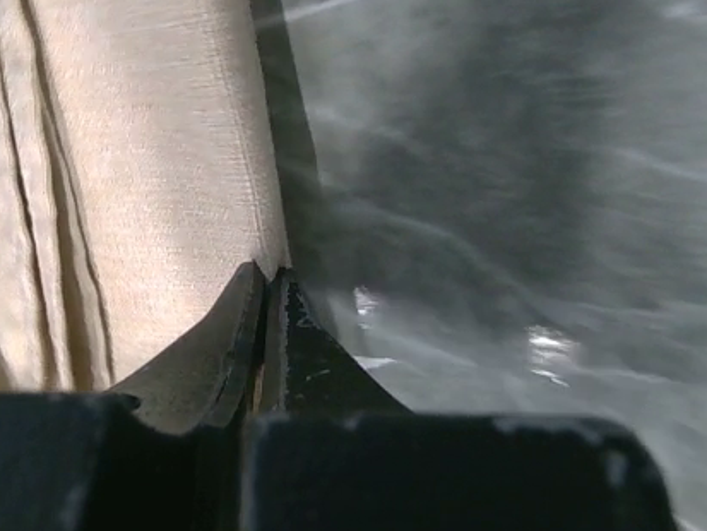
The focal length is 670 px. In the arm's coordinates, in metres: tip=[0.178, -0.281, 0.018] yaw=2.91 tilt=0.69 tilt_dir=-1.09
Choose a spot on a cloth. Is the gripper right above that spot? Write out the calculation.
Cloth: at (57, 189)
Where the gripper would land: (295, 265)
Error right in the picture ≈ -0.067 m
Error up in the picture ≈ 0.009 m
Picture right, in the arm's axes = (cos(yaw), sin(yaw)) = (cos(2.91), sin(2.91)) = (-0.973, 0.230)
Picture up, in the arm's axes = (-sin(yaw), cos(yaw)) = (-0.230, -0.973)
Move = error right · picture right + error up · picture up = -0.067 · (-0.973, 0.230) + 0.009 · (-0.230, -0.973) = (0.063, -0.024) m
Goal = tip + move = (0.178, -0.281) + (0.063, -0.024) = (0.241, -0.305) m
Length of the move = √(0.063² + (-0.024)²) = 0.067 m
Lined up (within 0.02 m)? 0.067 ≥ 0.02, so no
